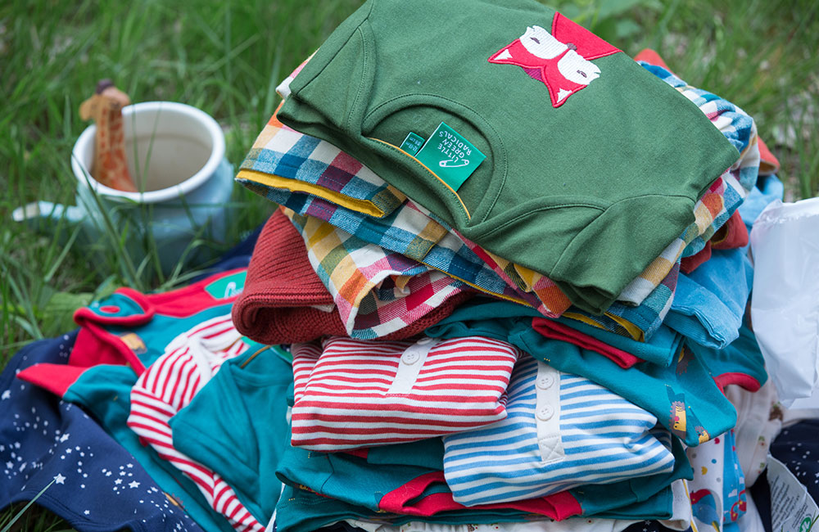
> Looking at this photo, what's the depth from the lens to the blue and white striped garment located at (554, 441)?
~0.815 meters
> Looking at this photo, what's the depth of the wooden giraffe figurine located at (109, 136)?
~1.190 meters
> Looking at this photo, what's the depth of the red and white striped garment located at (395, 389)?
~0.841 meters
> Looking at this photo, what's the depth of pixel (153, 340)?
~1.083 meters
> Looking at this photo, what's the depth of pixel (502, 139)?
~0.813 meters
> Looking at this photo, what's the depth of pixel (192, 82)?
~1.449 meters
